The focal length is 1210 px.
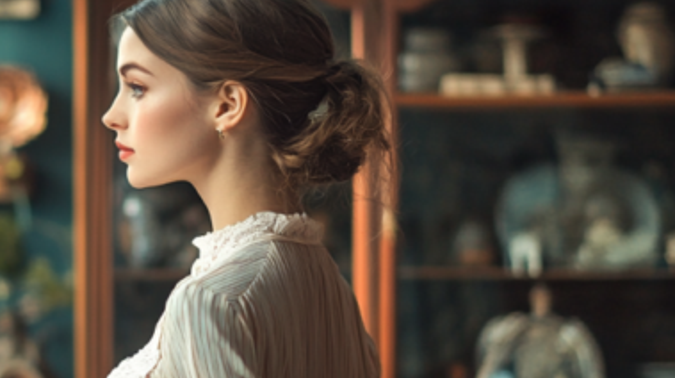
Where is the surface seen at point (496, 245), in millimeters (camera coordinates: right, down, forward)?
(396, 143, 3122)

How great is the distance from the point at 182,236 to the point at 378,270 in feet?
1.62

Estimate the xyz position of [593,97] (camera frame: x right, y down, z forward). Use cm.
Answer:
(62, -22, 307)

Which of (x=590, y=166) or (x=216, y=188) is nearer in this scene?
(x=216, y=188)

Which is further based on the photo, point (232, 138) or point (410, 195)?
point (410, 195)

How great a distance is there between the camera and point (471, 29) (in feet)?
10.1

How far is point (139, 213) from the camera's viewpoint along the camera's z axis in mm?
2974

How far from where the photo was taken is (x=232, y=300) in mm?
1122

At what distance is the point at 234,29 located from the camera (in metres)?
1.25

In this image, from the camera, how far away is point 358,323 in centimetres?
136

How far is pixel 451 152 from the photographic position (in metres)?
3.10

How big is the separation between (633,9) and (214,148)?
2.04m

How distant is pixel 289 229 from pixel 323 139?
4.4 inches

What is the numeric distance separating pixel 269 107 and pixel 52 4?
2263mm

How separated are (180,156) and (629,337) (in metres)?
2.09

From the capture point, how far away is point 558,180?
10.3ft

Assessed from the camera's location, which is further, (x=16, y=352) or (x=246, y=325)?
(x=16, y=352)

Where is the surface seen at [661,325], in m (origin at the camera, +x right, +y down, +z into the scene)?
(0.81, 0.34, 3.15)

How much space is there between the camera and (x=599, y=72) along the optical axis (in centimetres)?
313

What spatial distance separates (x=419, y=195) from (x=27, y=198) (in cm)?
109

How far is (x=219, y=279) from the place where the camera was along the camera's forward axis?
1.15 meters
